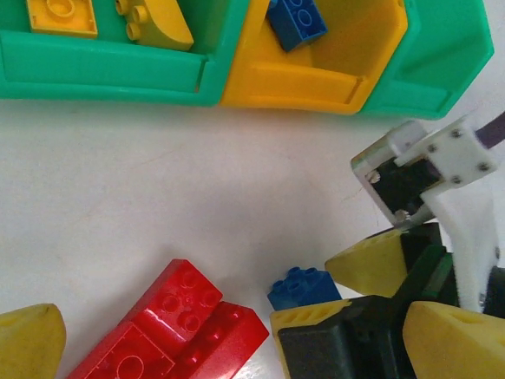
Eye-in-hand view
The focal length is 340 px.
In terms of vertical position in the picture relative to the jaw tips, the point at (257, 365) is further down.
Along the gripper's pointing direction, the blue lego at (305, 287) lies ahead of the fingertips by 9.7 centimeters.
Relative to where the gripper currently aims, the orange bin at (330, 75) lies 6.5 centimeters right and 4.6 centimeters up.
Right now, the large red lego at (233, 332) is 9.5 centimeters from the gripper tips.
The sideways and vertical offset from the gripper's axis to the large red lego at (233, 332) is 0.1 centimeters right and 7.2 centimeters down.
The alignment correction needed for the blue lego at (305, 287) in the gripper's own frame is 4.6 centimeters right and 7.3 centimeters down.
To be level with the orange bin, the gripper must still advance 16.7 centimeters.
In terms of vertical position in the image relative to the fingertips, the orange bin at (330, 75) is further up.
